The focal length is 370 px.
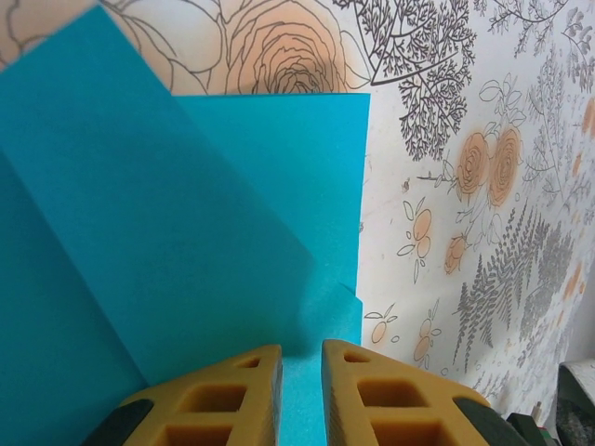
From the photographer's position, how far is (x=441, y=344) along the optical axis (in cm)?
17.7

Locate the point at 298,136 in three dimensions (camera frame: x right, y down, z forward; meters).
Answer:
(0.001, -0.018, 0.076)

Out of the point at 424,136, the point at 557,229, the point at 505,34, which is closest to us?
the point at 424,136

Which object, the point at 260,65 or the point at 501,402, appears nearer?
the point at 260,65

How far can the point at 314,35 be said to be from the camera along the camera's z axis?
8.0 cm

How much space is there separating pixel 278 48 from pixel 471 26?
0.299 feet

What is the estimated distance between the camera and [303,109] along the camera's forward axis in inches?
2.97

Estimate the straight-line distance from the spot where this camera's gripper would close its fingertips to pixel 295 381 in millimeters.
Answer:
8

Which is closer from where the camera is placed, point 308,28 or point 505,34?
point 308,28

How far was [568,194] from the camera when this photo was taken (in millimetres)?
305

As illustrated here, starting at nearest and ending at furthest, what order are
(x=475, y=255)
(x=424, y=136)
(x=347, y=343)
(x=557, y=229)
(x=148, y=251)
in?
(x=148, y=251) → (x=347, y=343) → (x=424, y=136) → (x=475, y=255) → (x=557, y=229)

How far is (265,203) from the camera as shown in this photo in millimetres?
75

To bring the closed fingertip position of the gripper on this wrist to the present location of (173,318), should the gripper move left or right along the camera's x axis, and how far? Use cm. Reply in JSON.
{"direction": "left", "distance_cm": 2.4}

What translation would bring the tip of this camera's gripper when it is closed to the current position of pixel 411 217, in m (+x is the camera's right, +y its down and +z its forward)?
(0.039, -0.037, 0.035)

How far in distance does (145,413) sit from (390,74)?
0.325ft

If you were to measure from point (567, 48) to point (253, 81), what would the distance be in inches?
9.07

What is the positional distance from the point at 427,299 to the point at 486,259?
0.210 ft

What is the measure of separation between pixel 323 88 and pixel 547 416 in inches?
27.09

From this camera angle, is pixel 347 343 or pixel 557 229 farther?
pixel 557 229

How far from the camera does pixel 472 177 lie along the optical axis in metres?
0.157

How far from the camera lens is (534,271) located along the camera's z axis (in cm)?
28.0

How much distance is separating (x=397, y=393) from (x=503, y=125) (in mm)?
147

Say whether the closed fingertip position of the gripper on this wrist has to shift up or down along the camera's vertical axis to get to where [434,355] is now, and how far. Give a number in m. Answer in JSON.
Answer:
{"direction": "down", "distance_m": 0.028}

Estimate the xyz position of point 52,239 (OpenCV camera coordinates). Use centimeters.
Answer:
(-3.4, 0.2, 5.2)

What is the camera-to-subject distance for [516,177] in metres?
0.199

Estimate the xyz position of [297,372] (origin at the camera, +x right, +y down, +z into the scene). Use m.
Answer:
(0.001, 0.039, 0.097)

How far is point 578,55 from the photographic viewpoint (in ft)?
0.758
